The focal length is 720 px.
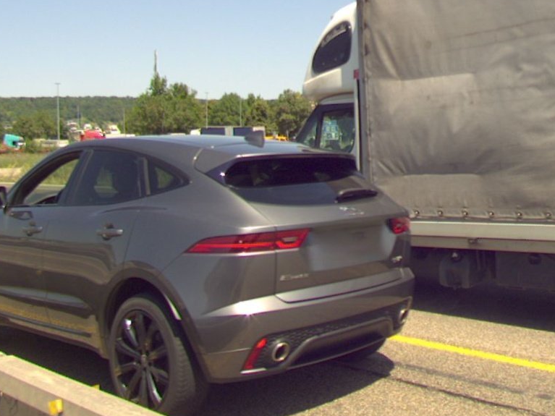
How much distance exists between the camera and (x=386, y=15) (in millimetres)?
6913

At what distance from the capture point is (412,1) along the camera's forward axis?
6.61 m

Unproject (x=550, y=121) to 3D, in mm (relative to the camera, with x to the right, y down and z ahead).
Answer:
(2181, -670, 5508)

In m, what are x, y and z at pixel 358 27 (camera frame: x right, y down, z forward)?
(0.83, -1.75, 7.00)

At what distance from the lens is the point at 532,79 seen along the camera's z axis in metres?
5.57

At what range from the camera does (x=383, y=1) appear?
693 centimetres

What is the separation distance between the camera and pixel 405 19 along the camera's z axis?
6.68m

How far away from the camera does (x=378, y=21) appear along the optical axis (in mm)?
6807

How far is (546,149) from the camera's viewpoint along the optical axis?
5.55 metres

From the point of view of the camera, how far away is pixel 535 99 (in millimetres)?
5540

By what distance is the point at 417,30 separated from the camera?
20.8ft
